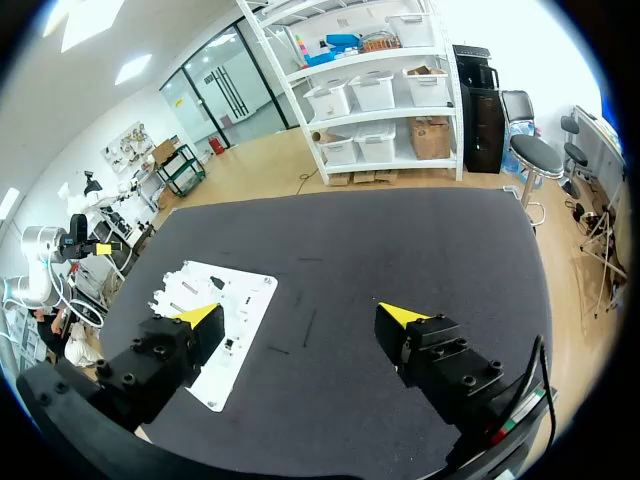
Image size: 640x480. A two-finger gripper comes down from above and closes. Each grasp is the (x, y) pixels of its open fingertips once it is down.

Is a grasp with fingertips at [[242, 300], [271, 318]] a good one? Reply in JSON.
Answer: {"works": true}

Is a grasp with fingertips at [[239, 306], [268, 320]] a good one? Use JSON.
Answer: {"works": true}

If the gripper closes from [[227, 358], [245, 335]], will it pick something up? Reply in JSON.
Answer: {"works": true}

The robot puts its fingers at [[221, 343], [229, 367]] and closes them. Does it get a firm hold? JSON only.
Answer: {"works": false, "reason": "misses"}

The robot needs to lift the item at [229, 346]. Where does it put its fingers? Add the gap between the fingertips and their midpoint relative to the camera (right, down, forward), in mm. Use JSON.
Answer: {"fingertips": [[232, 358], [241, 333]], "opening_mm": 45, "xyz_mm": [-112, 176, 285]}

